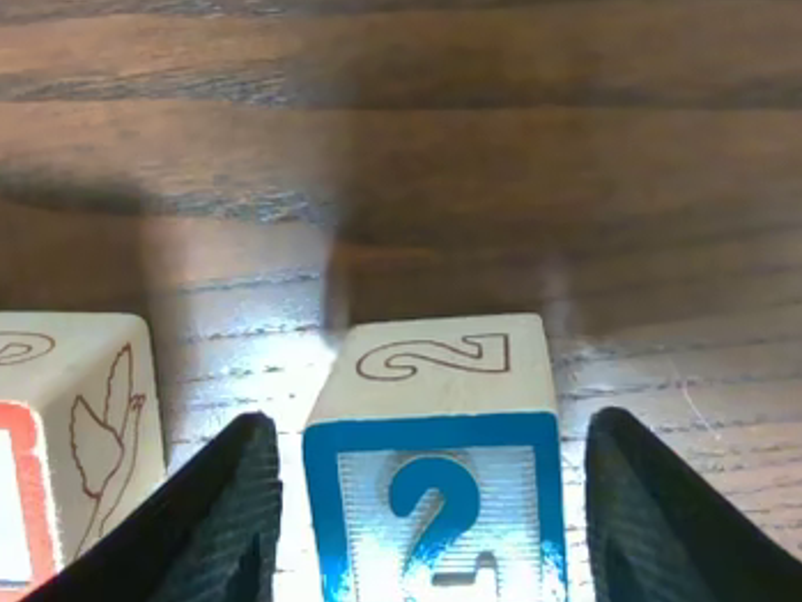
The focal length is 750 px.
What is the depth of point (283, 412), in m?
0.118
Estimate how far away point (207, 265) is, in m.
0.115
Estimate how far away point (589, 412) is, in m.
0.114
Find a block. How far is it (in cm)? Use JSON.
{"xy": [433, 458], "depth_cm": 8.4}
